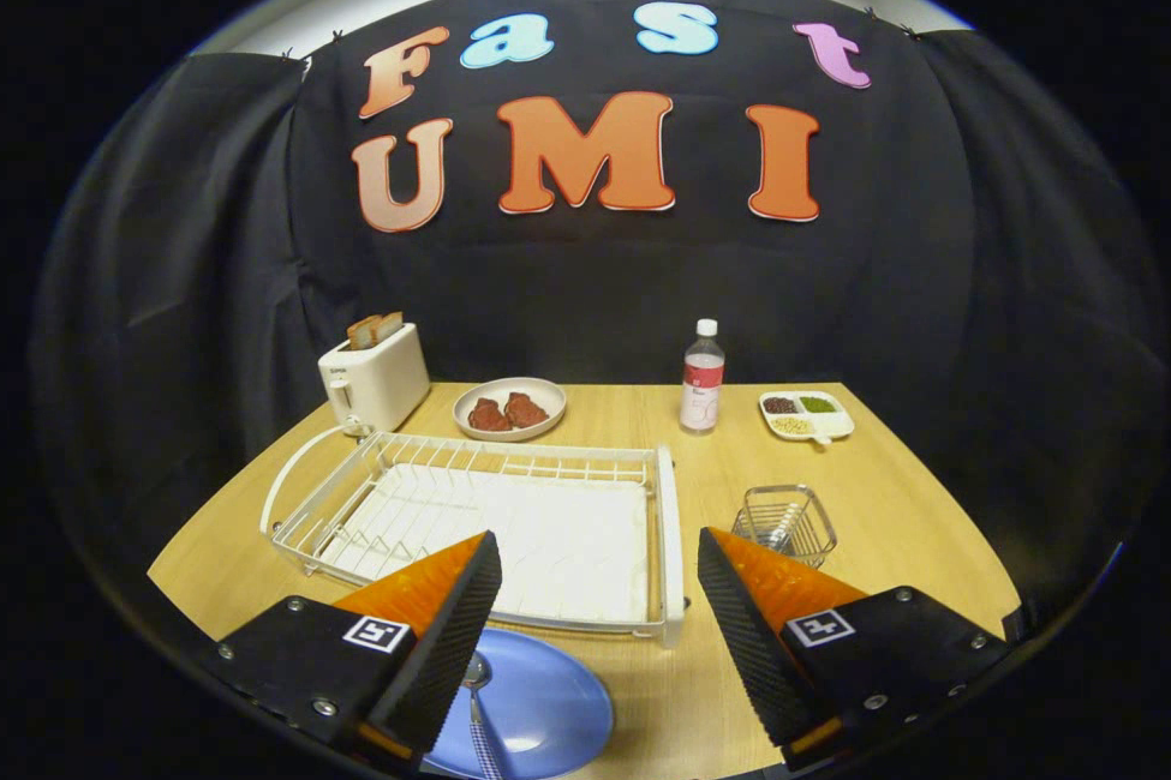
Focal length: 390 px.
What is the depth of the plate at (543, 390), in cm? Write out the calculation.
True span ≈ 19.2 cm
Opposite edges: (453, 409), (565, 409)
Span in the image = 565 − 453 = 112 px
Distance = focal length × true span / span in the image = 390 × 19.2 / 112 = 66.9 cm
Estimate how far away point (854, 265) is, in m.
0.645
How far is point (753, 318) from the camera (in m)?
0.727
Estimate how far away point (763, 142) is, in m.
0.561
